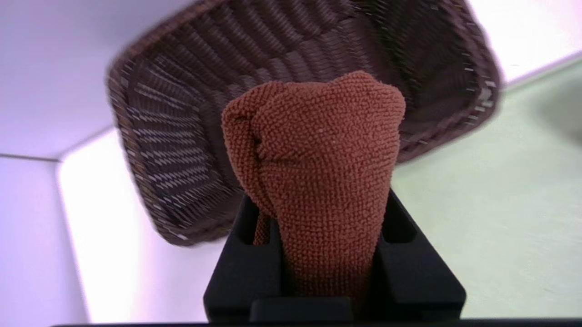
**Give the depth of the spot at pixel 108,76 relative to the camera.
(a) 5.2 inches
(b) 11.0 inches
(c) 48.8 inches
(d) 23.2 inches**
(b) 11.0 inches

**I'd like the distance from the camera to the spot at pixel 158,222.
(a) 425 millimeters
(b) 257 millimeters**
(b) 257 millimeters

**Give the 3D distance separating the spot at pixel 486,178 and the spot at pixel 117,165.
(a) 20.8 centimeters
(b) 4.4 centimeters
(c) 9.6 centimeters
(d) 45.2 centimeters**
(d) 45.2 centimeters

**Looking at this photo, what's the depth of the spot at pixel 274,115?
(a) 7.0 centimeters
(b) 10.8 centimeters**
(a) 7.0 centimeters

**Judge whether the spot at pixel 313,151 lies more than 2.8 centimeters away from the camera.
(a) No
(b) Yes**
(b) Yes

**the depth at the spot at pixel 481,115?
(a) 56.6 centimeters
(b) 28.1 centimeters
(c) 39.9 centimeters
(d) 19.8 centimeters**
(d) 19.8 centimeters

